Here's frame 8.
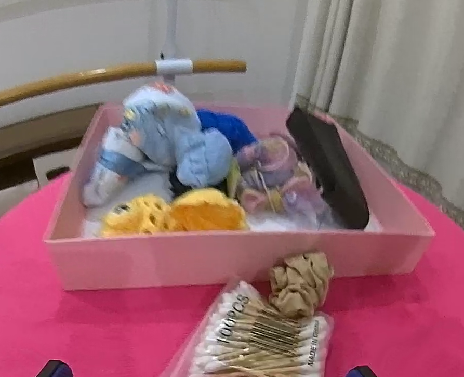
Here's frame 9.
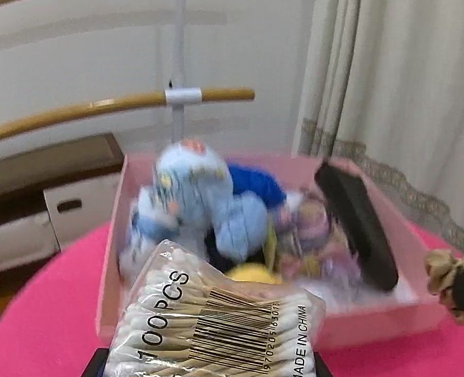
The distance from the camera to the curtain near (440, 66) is 0.923 metres.
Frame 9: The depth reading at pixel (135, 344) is 0.091 metres.
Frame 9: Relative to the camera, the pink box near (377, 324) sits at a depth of 0.212 metres.
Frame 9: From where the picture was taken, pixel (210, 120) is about 1.459 metres away.
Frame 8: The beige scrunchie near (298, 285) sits 0.194 metres from the camera.
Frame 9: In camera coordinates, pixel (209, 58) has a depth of 1.295 metres.
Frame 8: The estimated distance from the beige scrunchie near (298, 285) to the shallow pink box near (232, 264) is 0.048 metres.
